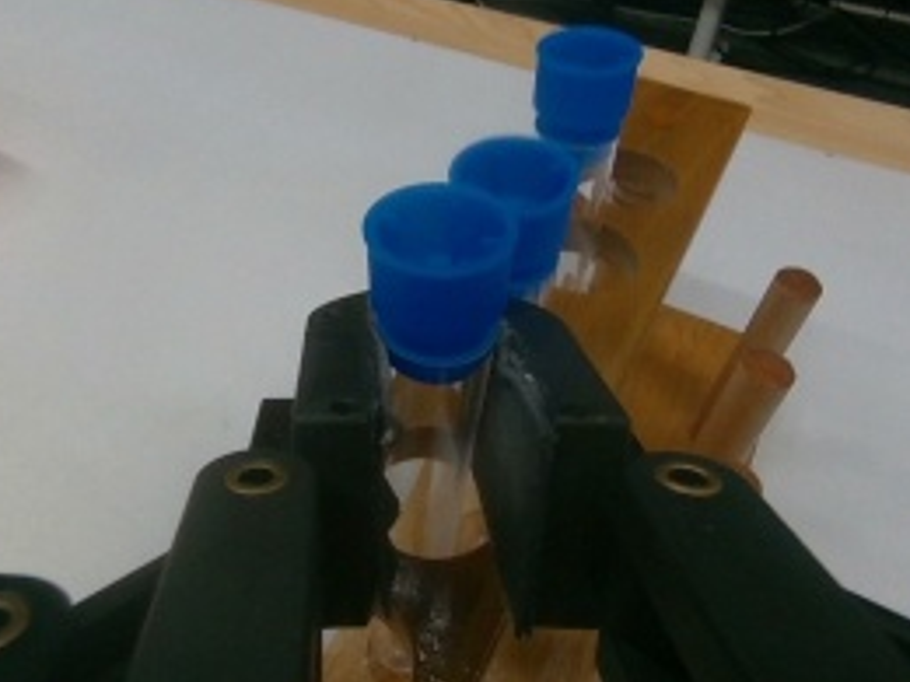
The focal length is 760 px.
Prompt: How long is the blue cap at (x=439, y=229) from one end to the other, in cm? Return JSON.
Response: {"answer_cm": 1.9}

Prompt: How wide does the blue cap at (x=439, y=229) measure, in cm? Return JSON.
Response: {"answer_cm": 1.2}

